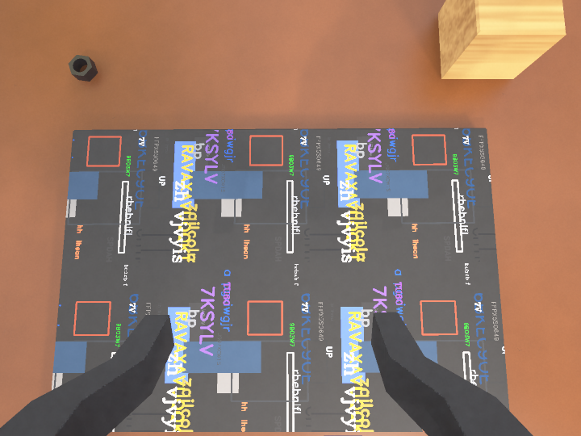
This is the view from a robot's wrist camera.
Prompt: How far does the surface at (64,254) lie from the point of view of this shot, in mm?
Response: 191 millimeters.

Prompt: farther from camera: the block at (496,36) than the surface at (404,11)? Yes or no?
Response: No.

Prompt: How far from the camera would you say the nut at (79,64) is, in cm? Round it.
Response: 21 centimeters.

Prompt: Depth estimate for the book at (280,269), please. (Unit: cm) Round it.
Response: 19 centimeters.

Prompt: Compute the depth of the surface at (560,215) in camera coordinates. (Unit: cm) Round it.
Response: 20 centimeters.

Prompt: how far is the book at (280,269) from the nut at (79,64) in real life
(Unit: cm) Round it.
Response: 18 centimeters.

